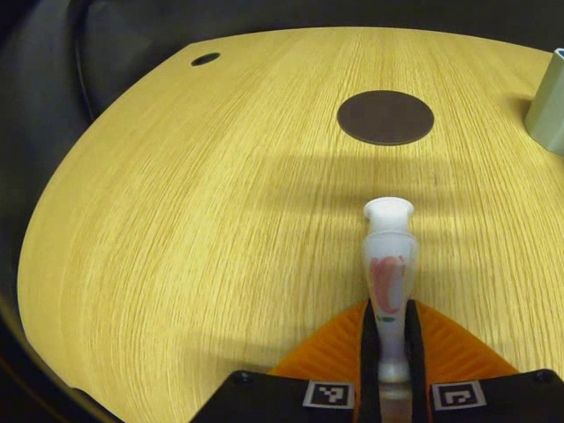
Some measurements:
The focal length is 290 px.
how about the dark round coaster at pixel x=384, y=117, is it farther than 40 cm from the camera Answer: Nope.
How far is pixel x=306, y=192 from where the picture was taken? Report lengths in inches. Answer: 9.4 in.
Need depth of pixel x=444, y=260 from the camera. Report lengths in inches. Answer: 6.7 in.
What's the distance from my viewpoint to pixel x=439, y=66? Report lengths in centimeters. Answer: 32.3 cm.
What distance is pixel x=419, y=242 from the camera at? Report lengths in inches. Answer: 7.2 in.
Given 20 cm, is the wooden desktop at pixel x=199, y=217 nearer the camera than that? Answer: Nope.
